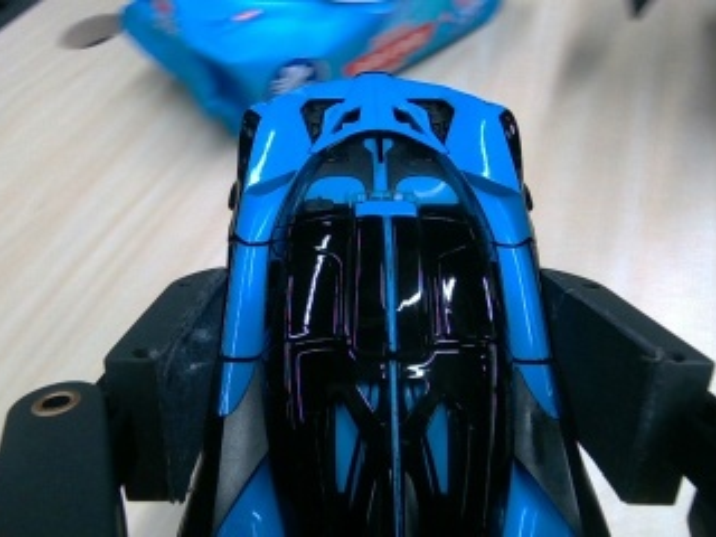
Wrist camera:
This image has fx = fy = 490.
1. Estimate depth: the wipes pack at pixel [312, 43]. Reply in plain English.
The distance between the lens and the wipes pack at pixel [312, 43] is 0.234m.
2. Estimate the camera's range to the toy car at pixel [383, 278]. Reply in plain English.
The depth of the toy car at pixel [383, 278] is 0.076m.
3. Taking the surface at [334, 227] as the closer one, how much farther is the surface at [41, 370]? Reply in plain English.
How much farther the surface at [41, 370] is than the surface at [334, 227] from the camera: 0.111m.
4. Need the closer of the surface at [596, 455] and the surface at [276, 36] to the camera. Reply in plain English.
Checking the surface at [596, 455] against the surface at [276, 36], the one with less depth is the surface at [596, 455].
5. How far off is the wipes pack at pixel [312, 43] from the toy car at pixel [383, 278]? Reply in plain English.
As the crow flies, the toy car at pixel [383, 278] to the wipes pack at pixel [312, 43] is 0.194m.
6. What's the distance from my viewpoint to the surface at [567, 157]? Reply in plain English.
From where the picture was taken, the surface at [567, 157] is about 0.239m away.
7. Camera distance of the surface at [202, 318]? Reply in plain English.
The camera is separated from the surface at [202, 318] by 0.074m.
